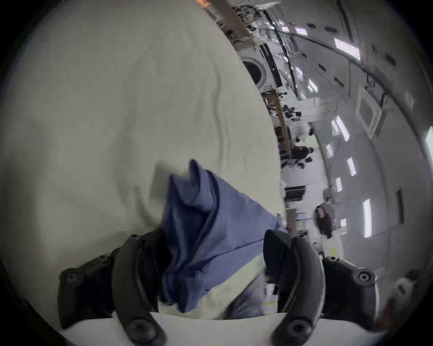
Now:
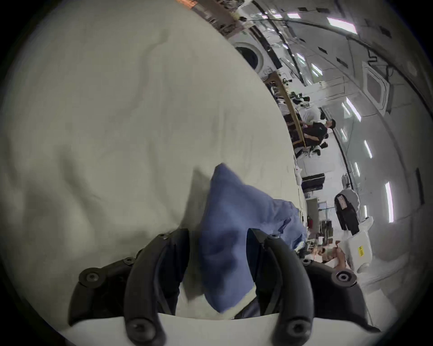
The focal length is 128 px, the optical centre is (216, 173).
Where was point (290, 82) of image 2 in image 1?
[285, 94]
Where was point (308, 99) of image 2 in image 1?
[299, 113]
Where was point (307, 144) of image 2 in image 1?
[293, 157]
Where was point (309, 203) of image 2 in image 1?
[288, 212]
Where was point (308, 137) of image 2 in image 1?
[295, 150]
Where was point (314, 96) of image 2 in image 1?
[306, 112]
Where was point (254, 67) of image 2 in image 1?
[256, 82]
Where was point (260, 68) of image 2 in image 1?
[262, 84]
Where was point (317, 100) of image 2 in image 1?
[308, 116]
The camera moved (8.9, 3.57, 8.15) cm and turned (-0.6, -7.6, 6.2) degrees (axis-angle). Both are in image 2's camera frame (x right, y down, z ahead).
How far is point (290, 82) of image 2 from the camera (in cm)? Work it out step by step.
Same point in image 1: (285, 94)
Lens distortion: too large to triangulate
Depth ≈ 462.1 cm
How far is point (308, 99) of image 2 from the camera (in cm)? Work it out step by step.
Same point in image 1: (299, 113)
Lens distortion: too large to triangulate
Depth ≈ 310.6 cm
